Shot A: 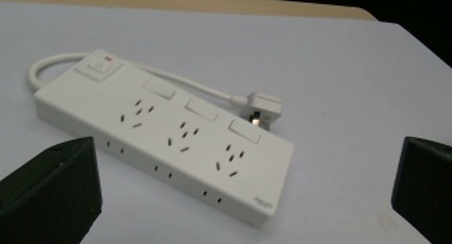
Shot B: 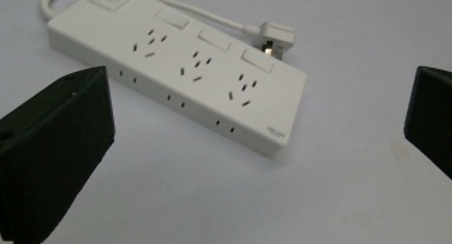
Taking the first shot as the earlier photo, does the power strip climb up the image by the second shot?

yes

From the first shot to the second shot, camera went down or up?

down

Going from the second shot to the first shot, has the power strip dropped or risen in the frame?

dropped

